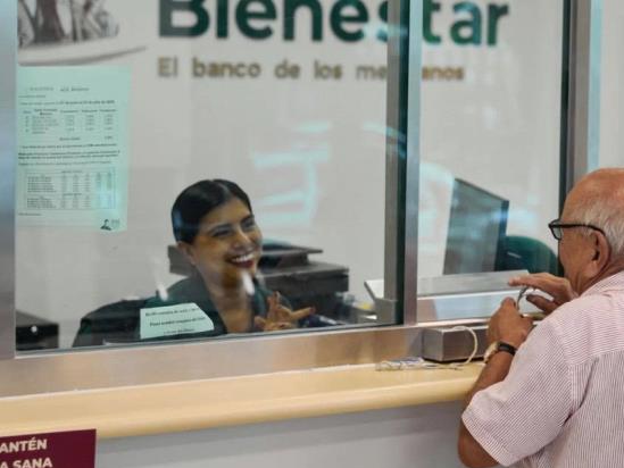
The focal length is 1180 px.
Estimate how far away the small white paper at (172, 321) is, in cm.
272.5
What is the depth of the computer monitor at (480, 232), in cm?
336.1
